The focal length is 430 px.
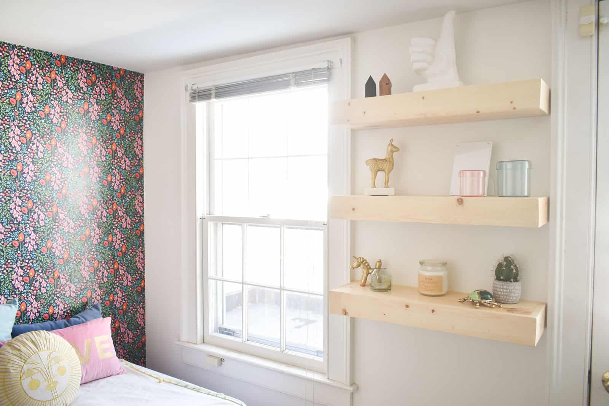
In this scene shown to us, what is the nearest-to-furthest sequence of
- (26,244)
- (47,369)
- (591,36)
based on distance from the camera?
(591,36) → (47,369) → (26,244)

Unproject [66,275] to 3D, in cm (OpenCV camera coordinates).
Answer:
(-155, 47, 279)

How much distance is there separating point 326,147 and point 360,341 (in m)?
1.09

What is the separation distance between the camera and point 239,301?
9.35 feet

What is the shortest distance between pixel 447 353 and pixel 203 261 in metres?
1.69

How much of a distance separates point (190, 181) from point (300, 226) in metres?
0.92

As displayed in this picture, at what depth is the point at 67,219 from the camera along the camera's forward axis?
9.21 feet

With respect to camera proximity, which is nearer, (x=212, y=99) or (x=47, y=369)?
(x=47, y=369)

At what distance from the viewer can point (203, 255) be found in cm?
298

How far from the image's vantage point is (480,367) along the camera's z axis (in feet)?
6.57

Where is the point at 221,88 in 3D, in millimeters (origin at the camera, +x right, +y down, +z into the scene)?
(-537, -737, 2771)

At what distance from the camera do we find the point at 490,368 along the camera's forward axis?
6.48 feet

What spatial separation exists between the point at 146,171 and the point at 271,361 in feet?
5.53

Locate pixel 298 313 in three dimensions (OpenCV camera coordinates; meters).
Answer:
(-0.04, 0.67, 2.59)

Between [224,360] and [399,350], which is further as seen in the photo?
[224,360]

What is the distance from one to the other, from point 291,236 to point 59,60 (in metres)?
1.87

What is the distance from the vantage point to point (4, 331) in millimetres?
2336

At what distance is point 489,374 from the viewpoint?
198 cm

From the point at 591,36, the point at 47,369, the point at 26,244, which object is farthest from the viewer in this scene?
the point at 26,244

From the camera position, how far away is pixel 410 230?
2.18 metres

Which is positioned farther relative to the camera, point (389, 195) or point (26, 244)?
point (26, 244)

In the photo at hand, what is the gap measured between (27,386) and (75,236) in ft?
3.37

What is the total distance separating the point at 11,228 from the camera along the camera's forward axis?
253cm
